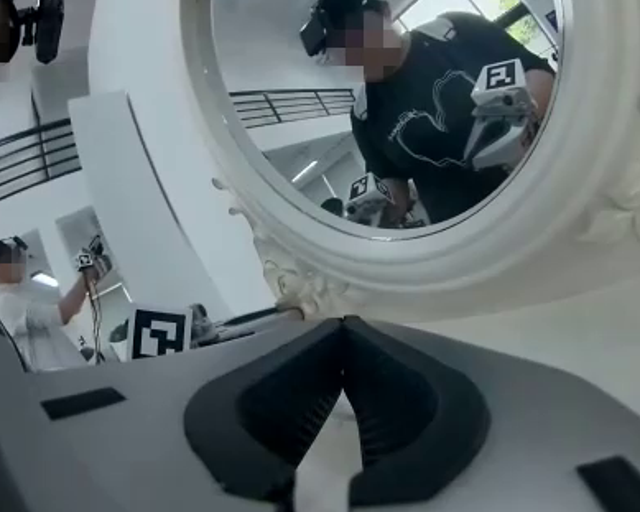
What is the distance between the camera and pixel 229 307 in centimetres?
88.6

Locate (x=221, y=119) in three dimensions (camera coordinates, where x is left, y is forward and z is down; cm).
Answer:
(16.9, 35.9, -21.7)

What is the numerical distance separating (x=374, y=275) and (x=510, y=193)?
159mm

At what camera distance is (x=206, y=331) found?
26.5cm

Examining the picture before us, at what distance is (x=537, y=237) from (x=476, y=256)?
5.1cm

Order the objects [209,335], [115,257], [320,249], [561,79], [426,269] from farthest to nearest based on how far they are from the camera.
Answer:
[115,257]
[320,249]
[209,335]
[426,269]
[561,79]

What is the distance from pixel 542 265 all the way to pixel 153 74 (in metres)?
0.88

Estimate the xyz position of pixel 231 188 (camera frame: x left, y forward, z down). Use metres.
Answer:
(0.147, 0.389, -0.105)

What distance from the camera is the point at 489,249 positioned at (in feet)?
0.58

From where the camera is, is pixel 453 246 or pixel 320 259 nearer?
pixel 453 246

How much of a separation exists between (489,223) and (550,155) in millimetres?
69

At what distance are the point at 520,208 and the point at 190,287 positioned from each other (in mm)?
922

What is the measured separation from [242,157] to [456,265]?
33.7 centimetres

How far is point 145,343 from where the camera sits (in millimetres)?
226

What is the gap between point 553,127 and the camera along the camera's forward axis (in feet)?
0.39

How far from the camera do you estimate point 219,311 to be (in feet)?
2.89

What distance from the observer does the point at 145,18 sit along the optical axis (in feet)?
1.41

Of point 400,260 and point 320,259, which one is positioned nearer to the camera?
point 400,260

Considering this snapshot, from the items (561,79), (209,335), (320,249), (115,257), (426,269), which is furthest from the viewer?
(115,257)

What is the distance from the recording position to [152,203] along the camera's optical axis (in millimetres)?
805

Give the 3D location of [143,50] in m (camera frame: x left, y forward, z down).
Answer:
(0.558, 0.507, -0.574)

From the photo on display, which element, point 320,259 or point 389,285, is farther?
point 320,259

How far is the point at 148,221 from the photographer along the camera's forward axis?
791mm
